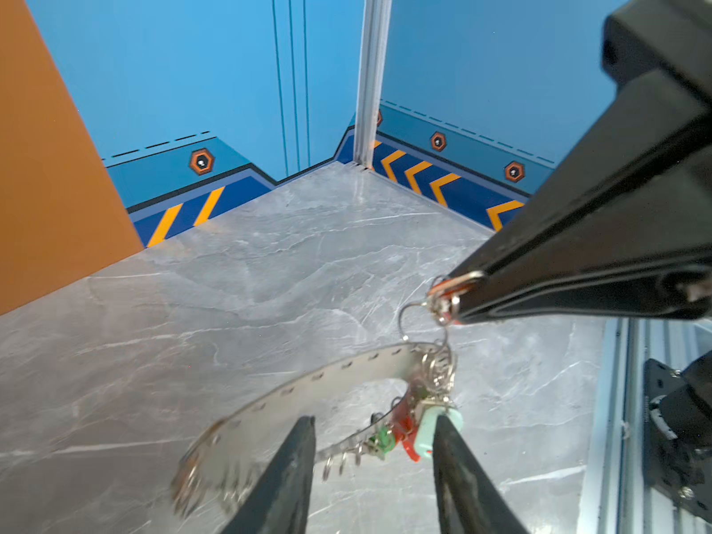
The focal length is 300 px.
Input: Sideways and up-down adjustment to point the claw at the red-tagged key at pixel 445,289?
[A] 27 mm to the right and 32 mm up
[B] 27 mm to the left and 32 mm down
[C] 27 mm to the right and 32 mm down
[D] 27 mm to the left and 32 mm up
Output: [A] 27 mm to the right and 32 mm up
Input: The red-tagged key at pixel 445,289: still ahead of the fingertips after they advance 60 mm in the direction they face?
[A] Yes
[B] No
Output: [B] No
